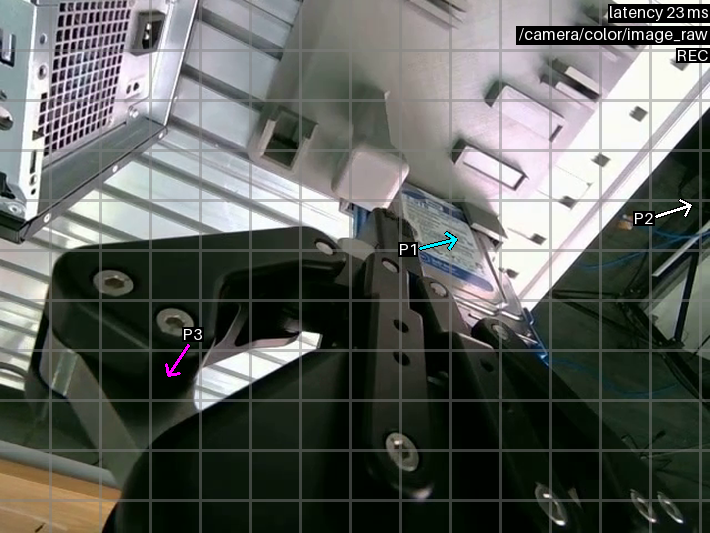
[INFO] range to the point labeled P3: 7.1 cm
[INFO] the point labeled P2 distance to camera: 122.6 cm
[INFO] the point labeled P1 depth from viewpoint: 29.5 cm
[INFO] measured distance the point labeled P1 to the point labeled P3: 24.7 cm
